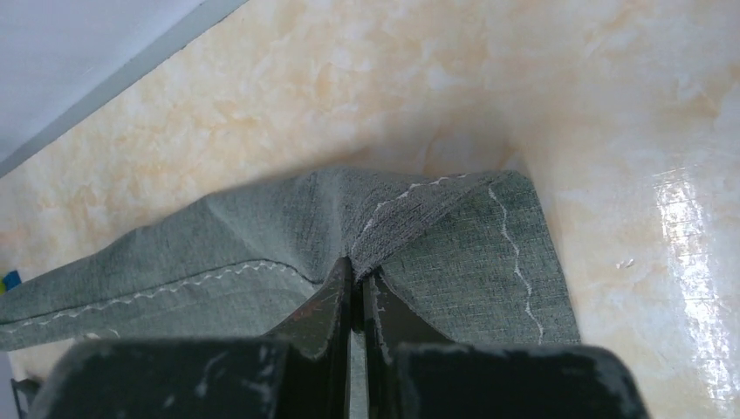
<question>Estimate, in the real 3D scene, the distance from the surface at (x=177, y=261) to the surface at (x=339, y=320). Give it in cm.</question>
<answer>Straight line: 29.7 cm.</answer>
<question>Estimate, in the real 3D scene, the distance from the surface at (x=472, y=138) to the surface at (x=54, y=28). Give it in cm.</question>
<answer>Straight line: 33.6 cm.</answer>
<question>Estimate, in the real 3D scene, the distance from the surface at (x=701, y=204) to the surface at (x=699, y=343). Give it in cm.</question>
<answer>Straight line: 6.6 cm.</answer>
<question>nearer the camera? the surface at (x=177, y=261) or the surface at (x=472, y=138)</question>
<answer>The surface at (x=472, y=138) is nearer the lens.</answer>
<question>Which one is closer up, the surface at (x=131, y=247) or the surface at (x=701, y=204)?</question>
<answer>The closer one is the surface at (x=701, y=204).</answer>
<question>hey which is further back, the surface at (x=339, y=320) or the surface at (x=699, y=343)</question>
<answer>The surface at (x=699, y=343), I'd say.</answer>
<question>the depth at the surface at (x=54, y=28), in cm?</question>
<answer>29.6 cm from the camera.</answer>
